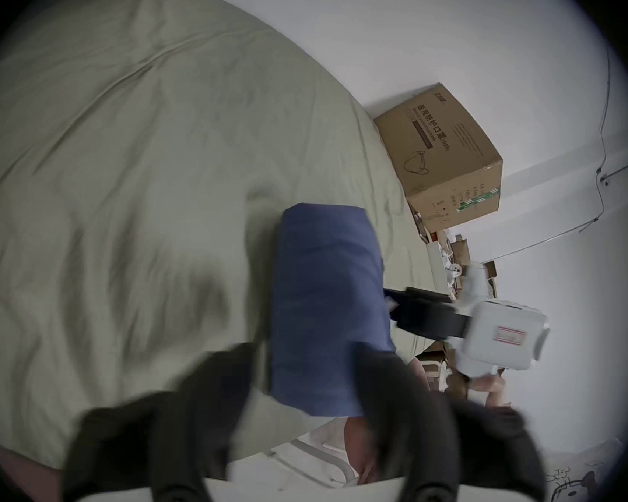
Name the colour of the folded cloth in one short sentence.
The folded cloth is blue.
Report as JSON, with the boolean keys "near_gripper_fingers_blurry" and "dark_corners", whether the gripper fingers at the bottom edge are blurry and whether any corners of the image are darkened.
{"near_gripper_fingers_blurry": true, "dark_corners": true}
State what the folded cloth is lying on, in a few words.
a bed-like surface covered by a sheet
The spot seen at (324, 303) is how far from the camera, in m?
approximately 0.144 metres
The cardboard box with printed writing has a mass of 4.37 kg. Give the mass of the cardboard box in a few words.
4.37 kg
